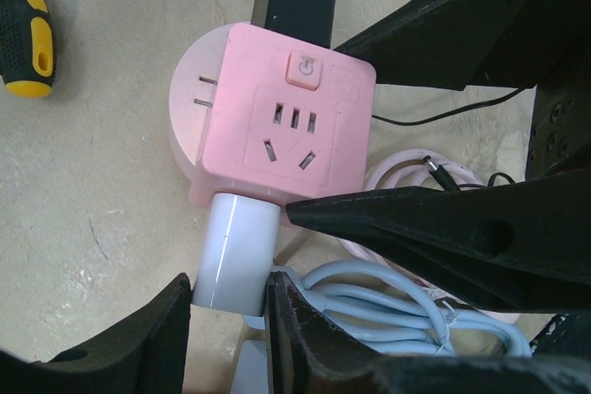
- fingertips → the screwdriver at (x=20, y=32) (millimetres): 158
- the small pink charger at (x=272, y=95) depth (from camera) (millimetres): 133
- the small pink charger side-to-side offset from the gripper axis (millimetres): right by 15
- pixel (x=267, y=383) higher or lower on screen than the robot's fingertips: lower
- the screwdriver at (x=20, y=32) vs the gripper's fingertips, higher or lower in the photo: higher
